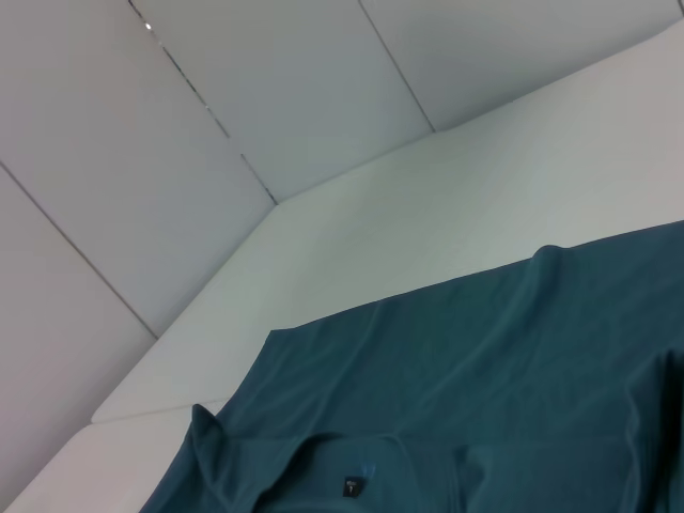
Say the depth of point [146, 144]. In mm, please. Relative to the camera, point [146, 144] sits at a depth of 1159mm.
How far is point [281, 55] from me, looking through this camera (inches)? Looking through the camera, point [281, 55] is about 43.5in away.
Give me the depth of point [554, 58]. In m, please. Relative to the camera, point [554, 58] sits at a depth of 0.921m.
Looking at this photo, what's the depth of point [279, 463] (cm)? From where the picture was taken, point [279, 463] is about 51.4cm away.
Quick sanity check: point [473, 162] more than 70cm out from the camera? Yes.
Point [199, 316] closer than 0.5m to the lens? No.
